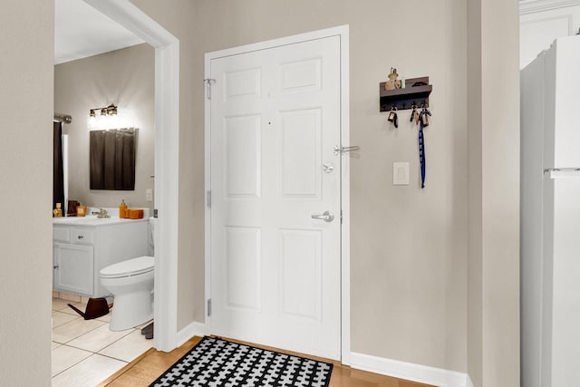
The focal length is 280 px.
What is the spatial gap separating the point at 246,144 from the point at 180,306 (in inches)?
48.8

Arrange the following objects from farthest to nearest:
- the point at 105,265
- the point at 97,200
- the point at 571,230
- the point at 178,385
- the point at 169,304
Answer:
the point at 97,200
the point at 105,265
the point at 169,304
the point at 178,385
the point at 571,230

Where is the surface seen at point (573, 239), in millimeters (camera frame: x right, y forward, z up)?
(1144, 1140, -187)

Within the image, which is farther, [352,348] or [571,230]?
[352,348]

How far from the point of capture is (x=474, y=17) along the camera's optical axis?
1.42 m

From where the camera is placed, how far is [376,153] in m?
1.70

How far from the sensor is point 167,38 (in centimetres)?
186

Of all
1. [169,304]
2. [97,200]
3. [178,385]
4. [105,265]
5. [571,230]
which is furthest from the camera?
[97,200]

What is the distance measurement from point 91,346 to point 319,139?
2.13 m

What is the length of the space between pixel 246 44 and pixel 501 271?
2.03 metres

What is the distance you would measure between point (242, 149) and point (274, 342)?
1.34 meters

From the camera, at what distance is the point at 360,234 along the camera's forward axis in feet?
5.67

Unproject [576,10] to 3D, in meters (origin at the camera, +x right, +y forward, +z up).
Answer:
(1.64, 1.61, 1.05)

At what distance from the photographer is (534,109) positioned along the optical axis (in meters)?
1.32

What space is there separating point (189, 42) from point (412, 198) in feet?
6.24

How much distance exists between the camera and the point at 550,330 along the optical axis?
116 cm

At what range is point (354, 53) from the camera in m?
1.73

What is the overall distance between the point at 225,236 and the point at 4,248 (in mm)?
1372

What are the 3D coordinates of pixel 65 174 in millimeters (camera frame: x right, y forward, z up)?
(-2661, 3348, 226)

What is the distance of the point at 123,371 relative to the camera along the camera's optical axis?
1.70 meters

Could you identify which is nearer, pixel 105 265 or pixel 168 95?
pixel 168 95

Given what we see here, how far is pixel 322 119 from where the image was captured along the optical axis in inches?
70.4

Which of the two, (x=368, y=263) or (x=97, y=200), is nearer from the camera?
(x=368, y=263)
